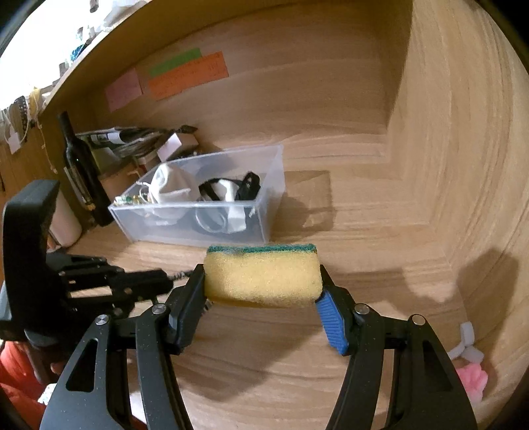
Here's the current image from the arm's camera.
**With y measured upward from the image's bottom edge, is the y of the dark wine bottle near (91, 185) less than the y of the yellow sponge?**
no

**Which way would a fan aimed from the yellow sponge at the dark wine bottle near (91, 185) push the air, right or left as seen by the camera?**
left

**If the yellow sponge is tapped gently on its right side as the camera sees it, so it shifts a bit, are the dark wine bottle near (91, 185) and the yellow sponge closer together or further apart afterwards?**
closer together

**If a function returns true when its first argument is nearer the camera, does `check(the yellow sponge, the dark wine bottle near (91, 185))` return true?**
yes

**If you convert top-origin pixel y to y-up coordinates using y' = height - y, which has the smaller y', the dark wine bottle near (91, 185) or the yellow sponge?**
the yellow sponge

